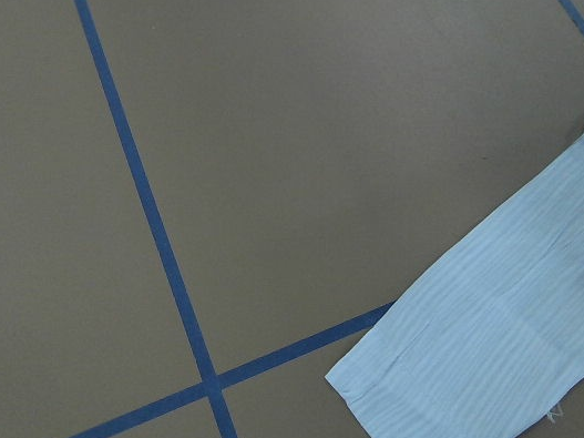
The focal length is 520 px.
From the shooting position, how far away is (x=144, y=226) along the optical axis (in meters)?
0.388

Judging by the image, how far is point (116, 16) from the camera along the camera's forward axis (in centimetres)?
44.8

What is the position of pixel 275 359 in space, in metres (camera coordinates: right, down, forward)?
(-0.012, 0.098, 0.360)

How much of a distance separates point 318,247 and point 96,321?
0.167m

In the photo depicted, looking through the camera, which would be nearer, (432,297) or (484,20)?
(432,297)

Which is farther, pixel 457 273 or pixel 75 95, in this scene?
pixel 75 95

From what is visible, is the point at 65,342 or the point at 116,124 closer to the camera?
the point at 65,342

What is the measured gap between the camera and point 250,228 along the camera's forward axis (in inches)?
15.32

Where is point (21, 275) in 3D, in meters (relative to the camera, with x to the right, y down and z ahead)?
(-0.197, 0.041, 0.375)

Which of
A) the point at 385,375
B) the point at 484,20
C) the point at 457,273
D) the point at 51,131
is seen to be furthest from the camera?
the point at 484,20

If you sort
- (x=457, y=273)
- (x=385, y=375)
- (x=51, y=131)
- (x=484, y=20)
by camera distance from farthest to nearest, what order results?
(x=484, y=20) → (x=51, y=131) → (x=457, y=273) → (x=385, y=375)

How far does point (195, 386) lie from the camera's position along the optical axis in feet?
1.158

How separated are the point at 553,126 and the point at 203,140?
0.934ft

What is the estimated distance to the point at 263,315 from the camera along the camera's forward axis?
369 millimetres

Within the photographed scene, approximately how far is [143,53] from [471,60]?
0.279 meters

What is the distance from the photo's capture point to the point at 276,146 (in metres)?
0.411

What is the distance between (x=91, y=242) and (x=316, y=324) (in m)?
0.177

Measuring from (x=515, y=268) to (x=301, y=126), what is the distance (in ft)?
0.643

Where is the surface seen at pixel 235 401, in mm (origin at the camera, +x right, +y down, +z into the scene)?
(-38, 124, 351)

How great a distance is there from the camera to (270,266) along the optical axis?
0.380 metres

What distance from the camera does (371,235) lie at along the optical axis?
0.389m

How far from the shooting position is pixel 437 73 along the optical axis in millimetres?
435

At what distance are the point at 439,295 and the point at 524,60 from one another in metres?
0.222
